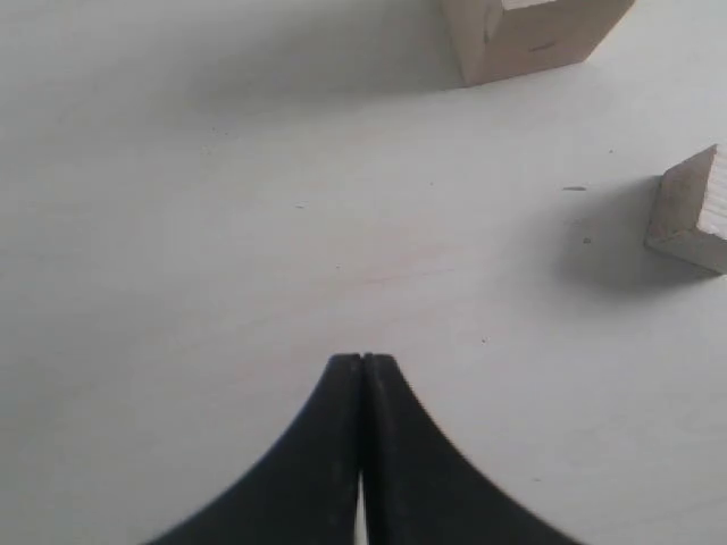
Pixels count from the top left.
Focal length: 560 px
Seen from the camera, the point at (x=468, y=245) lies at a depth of 328 millimeters.
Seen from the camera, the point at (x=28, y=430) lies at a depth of 301 millimeters.
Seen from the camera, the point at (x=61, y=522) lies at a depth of 292 millimeters.
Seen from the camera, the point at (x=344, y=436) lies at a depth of 84 millimeters.
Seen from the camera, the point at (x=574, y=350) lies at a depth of 317 millimeters.
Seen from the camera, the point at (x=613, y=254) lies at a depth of 329 millimeters.
